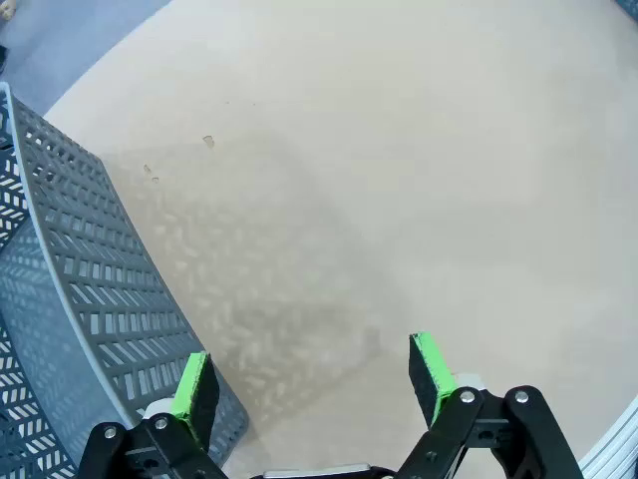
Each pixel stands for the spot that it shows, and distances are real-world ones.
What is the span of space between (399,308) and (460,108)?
162 mm

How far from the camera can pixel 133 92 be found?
29.1 centimetres

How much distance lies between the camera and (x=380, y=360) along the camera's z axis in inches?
9.32

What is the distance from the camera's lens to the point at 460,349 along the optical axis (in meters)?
0.232

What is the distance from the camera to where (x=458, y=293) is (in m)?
0.238

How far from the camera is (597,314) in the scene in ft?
0.729

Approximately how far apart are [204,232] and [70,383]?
194 mm

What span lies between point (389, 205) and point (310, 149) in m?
0.072

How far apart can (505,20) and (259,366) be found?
1.226 ft

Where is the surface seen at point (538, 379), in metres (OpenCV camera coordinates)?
(0.166, 0.103, 0.221)

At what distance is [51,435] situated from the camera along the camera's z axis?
0.790 ft

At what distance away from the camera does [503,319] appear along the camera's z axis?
0.760ft

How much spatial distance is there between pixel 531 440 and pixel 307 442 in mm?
198

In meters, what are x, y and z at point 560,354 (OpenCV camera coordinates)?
(0.185, 0.086, 0.222)

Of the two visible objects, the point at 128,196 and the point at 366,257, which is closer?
the point at 366,257

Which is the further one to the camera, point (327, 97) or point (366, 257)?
point (327, 97)

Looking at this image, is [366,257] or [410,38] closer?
[366,257]

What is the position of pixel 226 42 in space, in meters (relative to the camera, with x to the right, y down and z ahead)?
(-0.083, -0.182, 0.287)

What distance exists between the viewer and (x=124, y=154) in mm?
281

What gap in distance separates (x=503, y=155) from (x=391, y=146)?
0.090m

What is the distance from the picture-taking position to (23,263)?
0.275 metres
